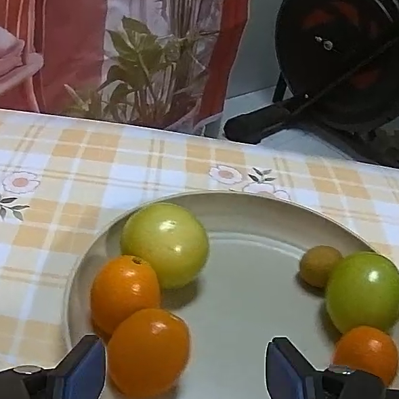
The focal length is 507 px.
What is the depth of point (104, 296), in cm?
23.5
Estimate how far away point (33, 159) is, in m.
0.379
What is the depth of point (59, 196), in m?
0.347
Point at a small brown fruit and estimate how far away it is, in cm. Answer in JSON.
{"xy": [319, 264], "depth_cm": 29.2}
